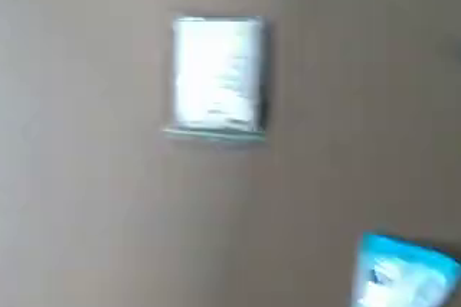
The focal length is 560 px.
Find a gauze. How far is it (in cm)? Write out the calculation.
Position in the image: (219, 75)
Opposite edges: (217, 134), (222, 16)
Size in pixels = √((222 - 217)² + (134 - 16)²) = 118 px
Physical size ≈ 10.7 cm
Distance from the camera = focal length · physical size / size in pixels = 560 · 10.7 / 118 = 50.8 cm
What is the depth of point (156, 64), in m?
0.537
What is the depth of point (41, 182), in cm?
56.8
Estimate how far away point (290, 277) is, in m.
0.577
